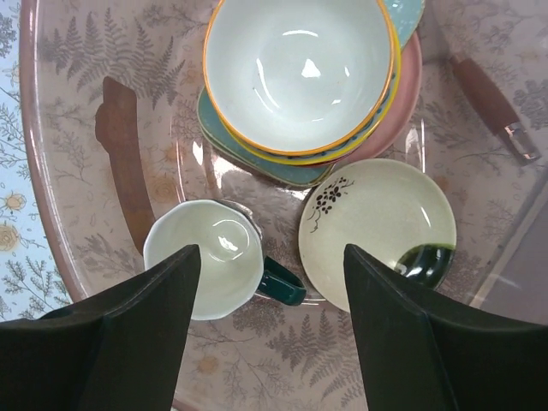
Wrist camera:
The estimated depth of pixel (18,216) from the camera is 13.5 inches.
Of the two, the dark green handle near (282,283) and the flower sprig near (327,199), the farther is the flower sprig.
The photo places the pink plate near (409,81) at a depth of 13.1 inches.
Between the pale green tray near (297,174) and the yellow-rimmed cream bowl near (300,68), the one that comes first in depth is the yellow-rimmed cream bowl.
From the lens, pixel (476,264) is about 13.7 inches away.
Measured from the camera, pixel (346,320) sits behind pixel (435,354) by 11.2 inches.
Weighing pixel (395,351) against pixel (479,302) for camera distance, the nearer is pixel (395,351).
